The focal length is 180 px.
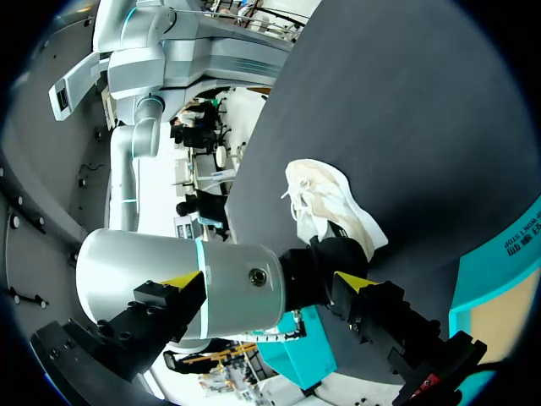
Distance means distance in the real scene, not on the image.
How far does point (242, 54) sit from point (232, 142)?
9.058 feet

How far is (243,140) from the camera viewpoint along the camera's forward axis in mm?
2730

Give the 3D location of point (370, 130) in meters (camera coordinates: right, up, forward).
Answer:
(0.189, 0.142, 0.271)

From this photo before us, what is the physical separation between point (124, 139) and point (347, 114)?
25.64 inches

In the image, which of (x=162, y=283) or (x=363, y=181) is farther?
(x=363, y=181)

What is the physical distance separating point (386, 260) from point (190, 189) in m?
3.69

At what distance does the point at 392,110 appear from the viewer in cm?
21.9

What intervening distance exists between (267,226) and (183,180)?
3437 mm

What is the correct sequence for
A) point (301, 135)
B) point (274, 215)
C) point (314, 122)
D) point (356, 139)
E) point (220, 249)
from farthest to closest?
point (274, 215) → point (301, 135) → point (314, 122) → point (356, 139) → point (220, 249)

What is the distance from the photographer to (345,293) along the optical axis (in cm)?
8.1

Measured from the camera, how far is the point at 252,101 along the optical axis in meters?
2.34

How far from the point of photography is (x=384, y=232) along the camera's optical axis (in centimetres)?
27.8

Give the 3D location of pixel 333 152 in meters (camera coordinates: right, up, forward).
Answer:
(0.142, 0.120, 0.362)

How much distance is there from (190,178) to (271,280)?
3747mm

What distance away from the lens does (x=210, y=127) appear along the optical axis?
3473 millimetres

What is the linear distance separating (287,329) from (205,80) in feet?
3.38

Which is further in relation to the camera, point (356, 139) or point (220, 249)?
point (356, 139)

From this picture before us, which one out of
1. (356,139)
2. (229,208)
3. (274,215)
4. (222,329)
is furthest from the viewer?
(229,208)

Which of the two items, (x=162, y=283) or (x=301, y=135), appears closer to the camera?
(x=162, y=283)

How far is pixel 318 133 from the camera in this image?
0.39 m

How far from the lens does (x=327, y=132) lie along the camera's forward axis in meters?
0.36

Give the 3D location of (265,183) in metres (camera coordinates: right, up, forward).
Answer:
(-0.011, 0.090, 0.655)

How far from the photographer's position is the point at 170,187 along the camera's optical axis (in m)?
3.37
